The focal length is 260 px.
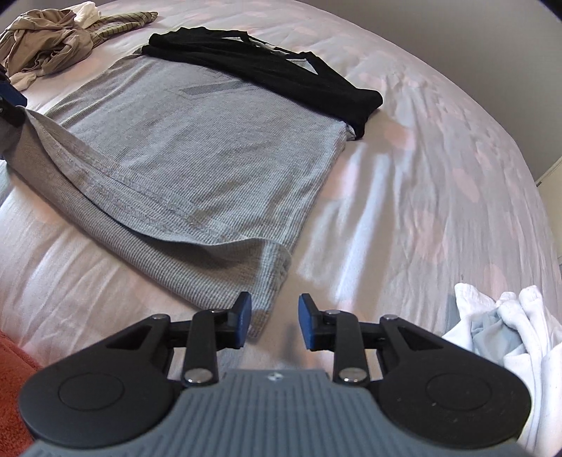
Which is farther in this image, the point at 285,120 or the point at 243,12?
the point at 243,12

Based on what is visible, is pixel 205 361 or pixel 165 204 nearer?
pixel 205 361

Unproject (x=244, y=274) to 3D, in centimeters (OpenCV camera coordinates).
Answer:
(-2.4, 2.8, 19.3)

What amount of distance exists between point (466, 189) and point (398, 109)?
7.52 inches

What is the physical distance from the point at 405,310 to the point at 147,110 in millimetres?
352

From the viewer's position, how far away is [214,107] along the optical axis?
11.24 inches

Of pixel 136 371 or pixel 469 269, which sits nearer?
pixel 136 371

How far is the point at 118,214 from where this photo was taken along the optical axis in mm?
193

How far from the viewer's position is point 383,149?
1.074ft

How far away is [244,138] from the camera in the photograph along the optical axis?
26.9cm

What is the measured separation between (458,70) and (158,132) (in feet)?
5.98

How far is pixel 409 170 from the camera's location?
1.052ft

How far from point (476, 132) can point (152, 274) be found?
80.5cm

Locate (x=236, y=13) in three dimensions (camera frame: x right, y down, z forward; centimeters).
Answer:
(-10.8, -60.5, 51.6)

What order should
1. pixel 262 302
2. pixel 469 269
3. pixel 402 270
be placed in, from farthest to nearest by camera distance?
1. pixel 469 269
2. pixel 402 270
3. pixel 262 302

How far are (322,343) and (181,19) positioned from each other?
27.24 inches

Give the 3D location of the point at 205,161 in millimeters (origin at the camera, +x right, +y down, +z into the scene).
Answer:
(-69, -72, 241)

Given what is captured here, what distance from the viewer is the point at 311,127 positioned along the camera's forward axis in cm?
30.8

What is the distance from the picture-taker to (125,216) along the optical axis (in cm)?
19.3

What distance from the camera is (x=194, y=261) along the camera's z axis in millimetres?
191

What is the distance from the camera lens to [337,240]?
23.5 cm

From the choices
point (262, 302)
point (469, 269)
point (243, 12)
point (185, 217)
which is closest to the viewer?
point (262, 302)

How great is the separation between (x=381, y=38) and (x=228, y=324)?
119.6cm
